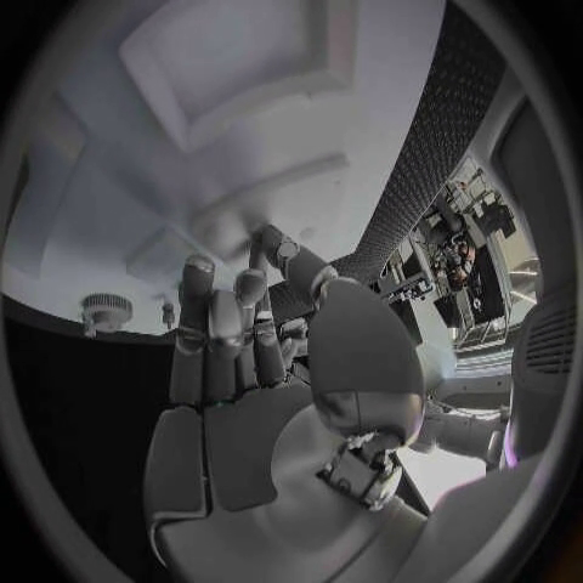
Comparing the spot at (405, 315) with the spot at (346, 128), the object at greater depth is the spot at (405, 315).
The camera sees the board @ (243, 147) at a depth of 68 millimetres.
The spot at (388, 148) is at a depth of 87 millimetres.
The distance between the lens and the spot at (215, 169) is 73 millimetres.
The depth of the spot at (167, 243) is 96 millimetres.
